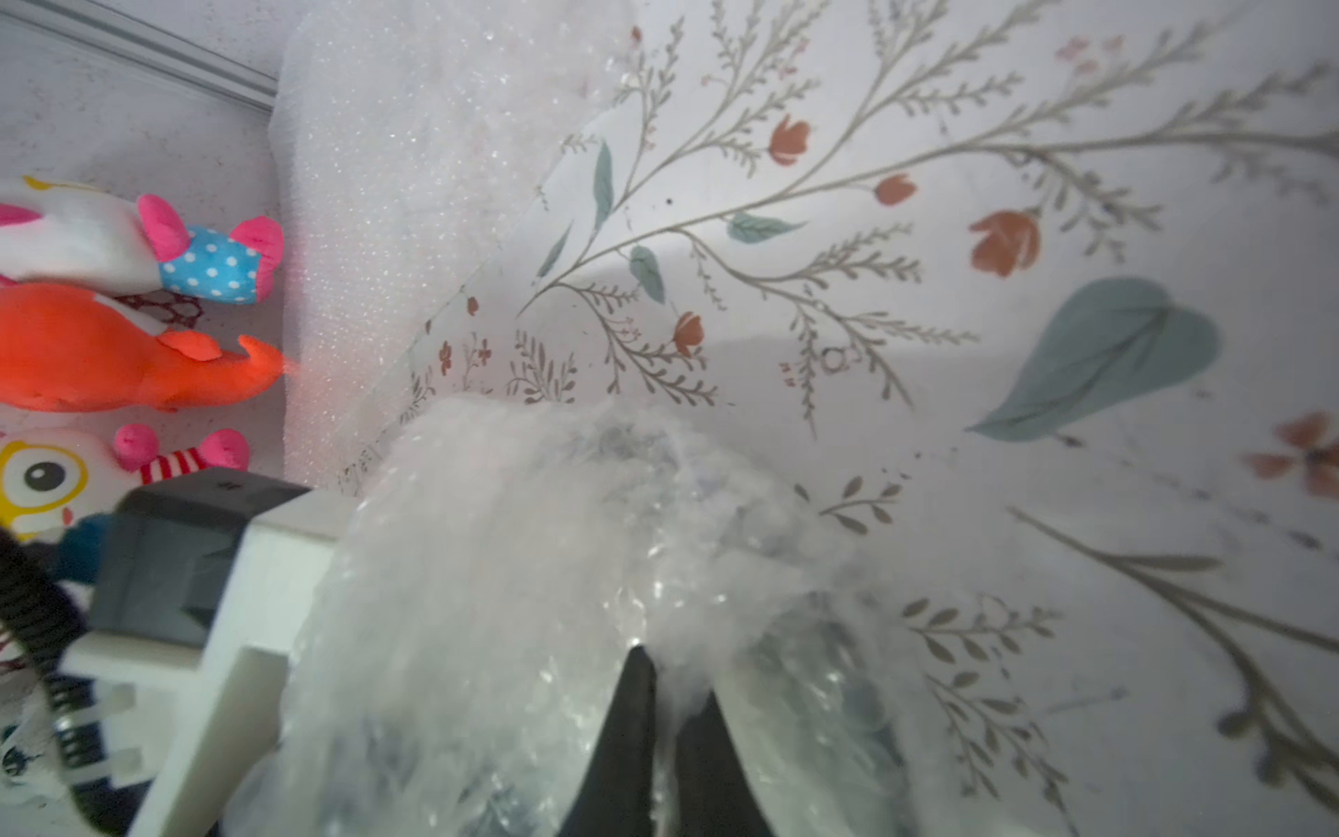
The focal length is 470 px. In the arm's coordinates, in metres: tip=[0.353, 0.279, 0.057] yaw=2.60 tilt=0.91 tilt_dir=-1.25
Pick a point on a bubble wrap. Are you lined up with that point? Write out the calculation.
Bubble wrap: pixel (434, 97)
Going straight down, the gripper lands at: (768, 627)
Gap right in the image ≈ -0.201 m
Gap up in the image ≈ 0.225 m
Image right, in the arm's axes = (cos(yaw), sin(yaw)) = (cos(2.60), sin(2.60)) = (-0.857, 0.516)
Image up, in the arm's axes = (-sin(yaw), cos(yaw)) = (-0.516, -0.857)
Move = gap right × image right + gap up × image up = -0.201 × (-0.857, 0.516) + 0.225 × (-0.516, -0.857) = (0.056, -0.297) m
Goal = tip + move = (0.353, 0.279) + (0.056, -0.297) = (0.409, -0.018) m
Length of the move = √(0.056² + (-0.297)²) = 0.302 m
Lined up (within 0.02 m)? 0.302 ≥ 0.02, so no
